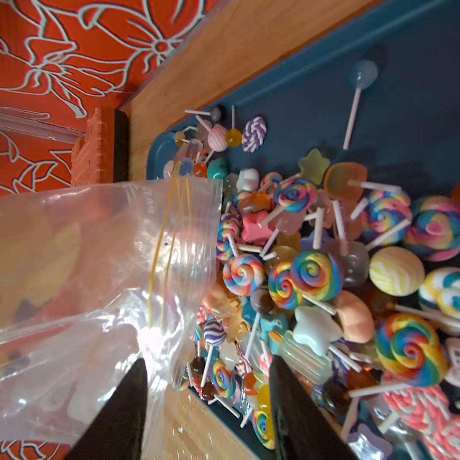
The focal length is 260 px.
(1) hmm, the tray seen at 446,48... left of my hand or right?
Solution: right
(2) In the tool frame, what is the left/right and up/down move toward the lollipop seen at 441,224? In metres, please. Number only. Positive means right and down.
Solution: [0.101, -0.037]
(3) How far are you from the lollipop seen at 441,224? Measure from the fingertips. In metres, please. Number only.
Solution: 0.114
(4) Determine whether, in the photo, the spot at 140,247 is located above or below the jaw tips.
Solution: above
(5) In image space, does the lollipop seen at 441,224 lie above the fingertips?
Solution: yes
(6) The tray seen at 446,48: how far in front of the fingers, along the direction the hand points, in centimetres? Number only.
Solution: 8.0
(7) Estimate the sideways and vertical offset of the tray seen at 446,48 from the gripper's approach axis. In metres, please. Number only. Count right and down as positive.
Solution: [0.109, -0.103]
